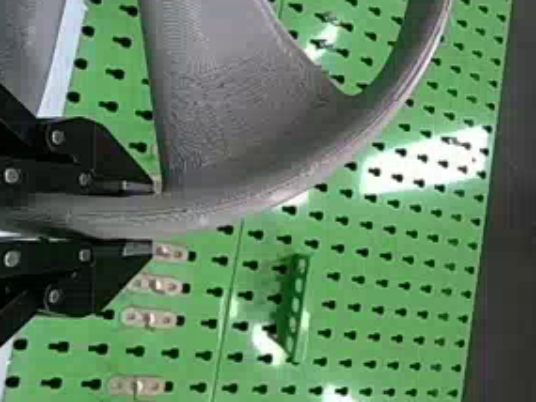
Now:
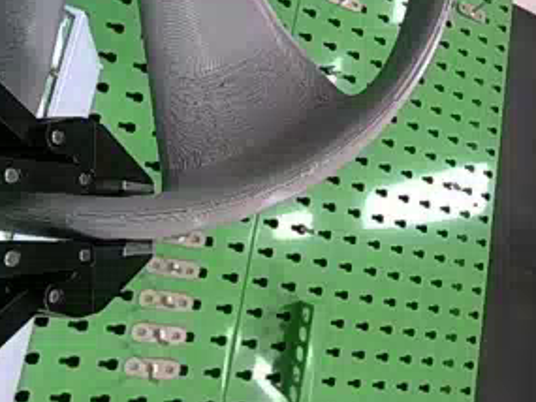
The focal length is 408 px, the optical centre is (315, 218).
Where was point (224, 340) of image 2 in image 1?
[220, 292]
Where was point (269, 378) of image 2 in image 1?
[266, 329]
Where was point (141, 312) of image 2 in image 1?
hidden
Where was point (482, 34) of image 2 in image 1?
out of view
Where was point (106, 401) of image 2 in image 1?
[104, 349]
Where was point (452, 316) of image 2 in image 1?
[447, 270]
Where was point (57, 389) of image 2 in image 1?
[54, 338]
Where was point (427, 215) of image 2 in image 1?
[425, 169]
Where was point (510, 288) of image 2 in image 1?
[506, 245]
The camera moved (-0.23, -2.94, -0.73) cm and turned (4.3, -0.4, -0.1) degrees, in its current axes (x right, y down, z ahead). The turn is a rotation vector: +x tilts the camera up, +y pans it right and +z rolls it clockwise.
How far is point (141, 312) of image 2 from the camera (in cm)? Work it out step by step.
Match in image 1: hidden, so can't triangulate
Estimated depth ≈ 60.1 cm
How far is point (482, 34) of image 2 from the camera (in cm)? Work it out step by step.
Match in image 1: out of view, so can't triangulate
Estimated depth ≈ 89.4 cm
